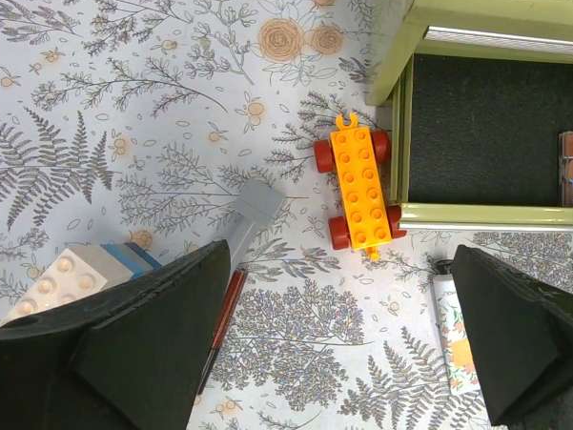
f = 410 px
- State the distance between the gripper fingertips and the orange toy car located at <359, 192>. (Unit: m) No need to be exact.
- 0.18 metres from the fingertips.
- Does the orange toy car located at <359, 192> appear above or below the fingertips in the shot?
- The orange toy car located at <359, 192> appears above the fingertips in the shot.
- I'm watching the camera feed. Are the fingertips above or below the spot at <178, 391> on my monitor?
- The fingertips appear above the spot at <178, 391> in the photo.
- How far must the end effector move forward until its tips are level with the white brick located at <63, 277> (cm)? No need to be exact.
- 4 centimetres.
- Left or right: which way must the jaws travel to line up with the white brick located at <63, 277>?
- Left.
